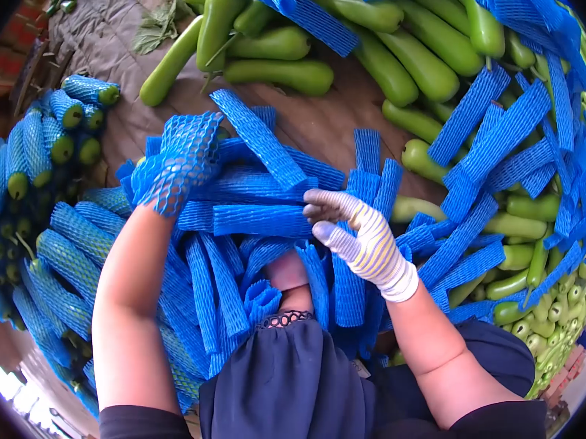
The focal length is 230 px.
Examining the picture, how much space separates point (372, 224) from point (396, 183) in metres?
0.209

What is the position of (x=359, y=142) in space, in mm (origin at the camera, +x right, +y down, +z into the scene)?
(132, -151, 411)

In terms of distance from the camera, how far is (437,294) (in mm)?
400

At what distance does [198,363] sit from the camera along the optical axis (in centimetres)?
37.3

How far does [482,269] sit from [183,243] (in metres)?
0.654

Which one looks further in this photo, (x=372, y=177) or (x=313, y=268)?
(x=372, y=177)

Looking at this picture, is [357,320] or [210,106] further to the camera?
[210,106]

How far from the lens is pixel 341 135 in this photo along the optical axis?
42.6cm

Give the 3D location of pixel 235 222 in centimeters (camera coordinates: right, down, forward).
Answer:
(-8.1, 0.4, 31.1)

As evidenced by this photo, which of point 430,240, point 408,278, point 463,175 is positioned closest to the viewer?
point 408,278

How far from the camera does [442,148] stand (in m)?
0.340

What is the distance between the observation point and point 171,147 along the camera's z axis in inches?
11.80

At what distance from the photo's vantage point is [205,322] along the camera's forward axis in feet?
1.089

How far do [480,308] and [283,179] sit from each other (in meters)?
0.606

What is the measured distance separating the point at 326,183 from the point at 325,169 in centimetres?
2.7

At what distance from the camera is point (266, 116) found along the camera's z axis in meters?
0.387

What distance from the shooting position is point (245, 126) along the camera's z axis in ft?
1.104

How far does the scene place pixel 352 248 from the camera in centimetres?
22.0

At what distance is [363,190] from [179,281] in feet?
1.254

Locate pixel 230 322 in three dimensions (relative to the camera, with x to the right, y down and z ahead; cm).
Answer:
(-10.0, 16.8, 32.7)

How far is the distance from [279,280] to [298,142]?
0.885ft

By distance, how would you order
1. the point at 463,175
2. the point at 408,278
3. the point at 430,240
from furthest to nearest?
the point at 430,240
the point at 463,175
the point at 408,278
